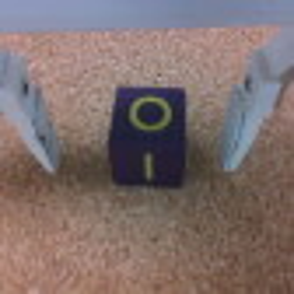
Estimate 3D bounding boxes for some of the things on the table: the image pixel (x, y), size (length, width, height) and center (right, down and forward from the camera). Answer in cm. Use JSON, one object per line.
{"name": "dark purple cube", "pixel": [148, 124], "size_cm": [3.8, 3.5, 3.6], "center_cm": [0.1, -0.3, 18.2]}

